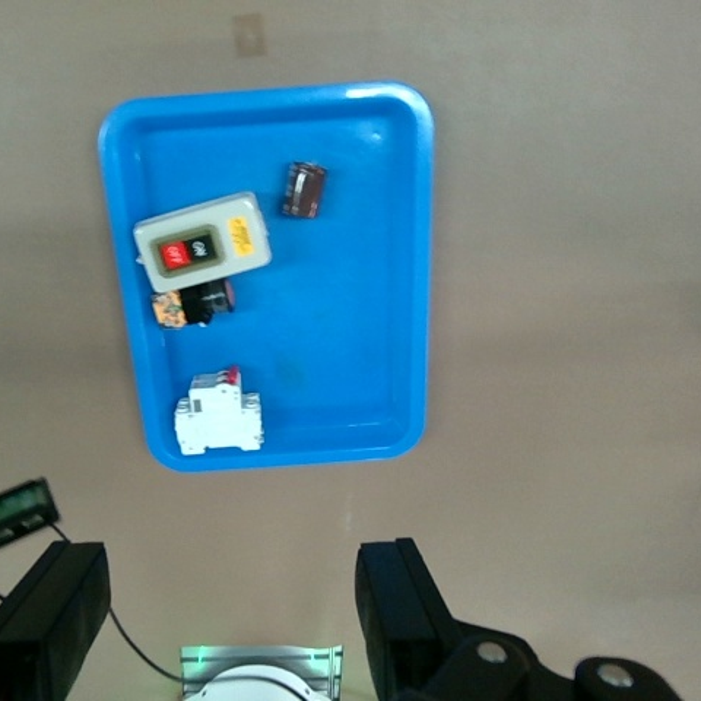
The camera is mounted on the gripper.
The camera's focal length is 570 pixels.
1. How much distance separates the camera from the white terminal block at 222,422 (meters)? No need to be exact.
0.52 m
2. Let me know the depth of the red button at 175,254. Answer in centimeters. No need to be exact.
45 cm
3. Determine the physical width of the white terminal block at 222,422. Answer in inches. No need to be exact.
3 in
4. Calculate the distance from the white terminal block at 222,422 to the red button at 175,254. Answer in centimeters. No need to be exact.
16 cm
